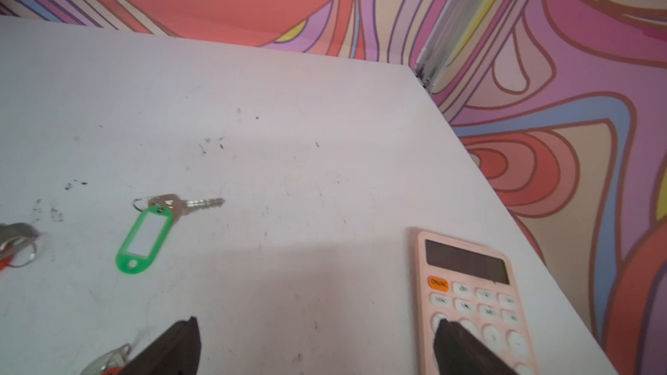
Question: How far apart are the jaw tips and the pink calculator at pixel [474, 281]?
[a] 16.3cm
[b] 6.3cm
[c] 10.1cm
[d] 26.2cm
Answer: [a]

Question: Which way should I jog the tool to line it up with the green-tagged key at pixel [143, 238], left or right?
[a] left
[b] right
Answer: [a]

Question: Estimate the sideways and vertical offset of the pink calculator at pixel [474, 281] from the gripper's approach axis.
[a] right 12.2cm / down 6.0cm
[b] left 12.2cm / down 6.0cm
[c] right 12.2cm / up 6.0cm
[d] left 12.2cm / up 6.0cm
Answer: [a]

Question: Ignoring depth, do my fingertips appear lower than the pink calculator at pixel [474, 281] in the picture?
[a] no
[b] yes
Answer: [b]

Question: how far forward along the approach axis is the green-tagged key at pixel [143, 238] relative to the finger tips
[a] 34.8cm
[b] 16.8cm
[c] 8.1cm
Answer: [c]

